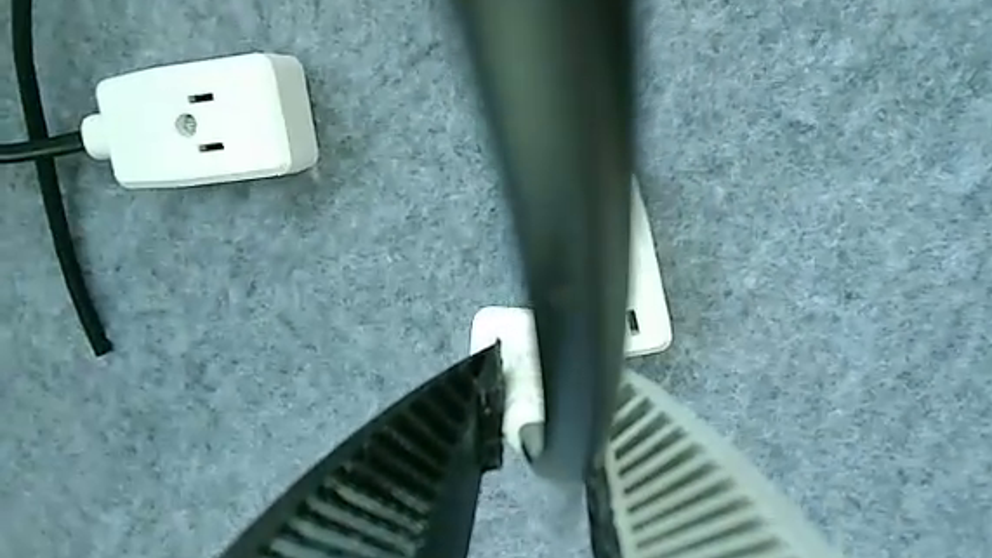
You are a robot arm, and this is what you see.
Which side of the frame, left or right, would you cut away to lose the outlet socket located at 200,124 while keeping the white plug located at 647,299?
Answer: left
If the picture were mirrored horizontally, on which side of the outlet socket located at 200,124 would the white plug located at 647,299 show up, right or left?
Answer: left
